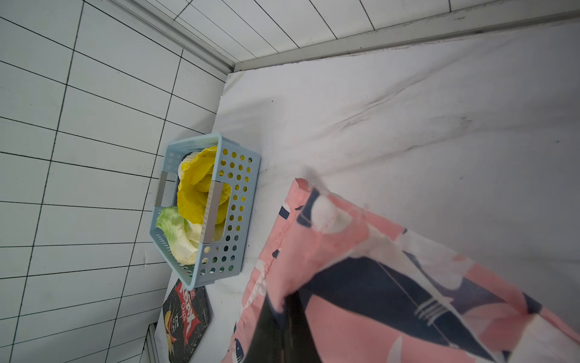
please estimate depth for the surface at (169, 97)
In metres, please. 0.472
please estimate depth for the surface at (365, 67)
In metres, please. 0.243
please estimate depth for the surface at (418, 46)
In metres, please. 0.205
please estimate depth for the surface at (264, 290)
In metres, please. 0.287
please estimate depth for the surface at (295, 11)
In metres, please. 0.286
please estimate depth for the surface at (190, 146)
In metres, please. 0.437
